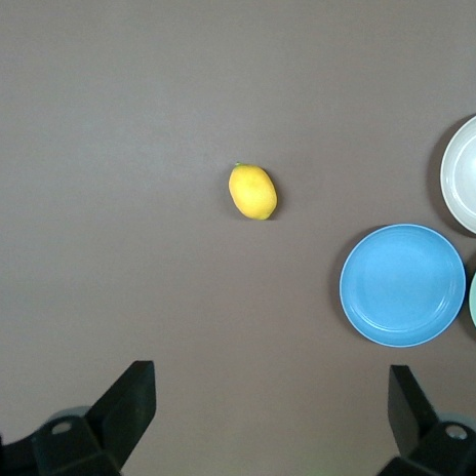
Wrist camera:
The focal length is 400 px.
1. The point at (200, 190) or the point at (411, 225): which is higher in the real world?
The point at (411, 225).
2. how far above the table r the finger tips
47.4 centimetres.
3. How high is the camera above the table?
62.9 centimetres.
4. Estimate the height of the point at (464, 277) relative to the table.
2.2 centimetres.
